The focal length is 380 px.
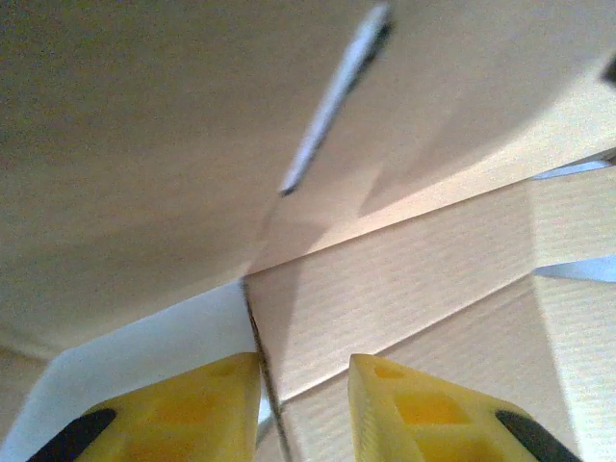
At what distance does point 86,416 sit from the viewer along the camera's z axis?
0.205 feet

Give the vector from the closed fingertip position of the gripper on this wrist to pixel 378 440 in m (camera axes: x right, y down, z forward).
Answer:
(0.012, 0.001, -0.030)

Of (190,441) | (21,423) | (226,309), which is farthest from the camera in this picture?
(226,309)

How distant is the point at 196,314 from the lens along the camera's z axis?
12.4cm

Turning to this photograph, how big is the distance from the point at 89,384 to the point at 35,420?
0.048 feet

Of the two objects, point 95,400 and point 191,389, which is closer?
point 191,389

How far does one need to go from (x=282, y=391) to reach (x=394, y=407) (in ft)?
0.245

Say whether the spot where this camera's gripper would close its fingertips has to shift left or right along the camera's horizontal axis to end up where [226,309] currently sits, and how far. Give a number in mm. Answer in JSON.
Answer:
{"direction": "left", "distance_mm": 26}

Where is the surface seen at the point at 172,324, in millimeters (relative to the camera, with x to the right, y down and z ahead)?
(-41, 29, 120)

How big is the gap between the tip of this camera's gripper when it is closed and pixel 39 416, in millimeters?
73

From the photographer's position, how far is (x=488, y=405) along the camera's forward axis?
66 millimetres

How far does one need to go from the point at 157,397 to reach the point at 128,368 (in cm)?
5.0

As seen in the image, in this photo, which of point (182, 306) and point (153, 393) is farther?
point (182, 306)

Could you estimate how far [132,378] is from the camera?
11.2cm

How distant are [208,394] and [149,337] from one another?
54 millimetres

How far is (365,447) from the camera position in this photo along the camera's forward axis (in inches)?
2.98

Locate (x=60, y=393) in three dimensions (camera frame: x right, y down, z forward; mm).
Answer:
(-67, 44, 103)

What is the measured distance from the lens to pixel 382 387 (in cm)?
7.3

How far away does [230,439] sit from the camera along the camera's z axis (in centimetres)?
6.3

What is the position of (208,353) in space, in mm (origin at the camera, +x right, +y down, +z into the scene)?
(-31, 39, 124)

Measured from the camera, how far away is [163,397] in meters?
0.071

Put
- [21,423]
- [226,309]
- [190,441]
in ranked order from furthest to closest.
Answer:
1. [226,309]
2. [21,423]
3. [190,441]

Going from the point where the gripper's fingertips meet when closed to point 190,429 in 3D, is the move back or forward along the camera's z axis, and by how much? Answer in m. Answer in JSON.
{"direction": "back", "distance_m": 0.034}

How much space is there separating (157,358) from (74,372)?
2.2 centimetres

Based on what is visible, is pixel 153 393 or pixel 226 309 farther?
pixel 226 309

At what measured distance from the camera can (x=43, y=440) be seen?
100mm
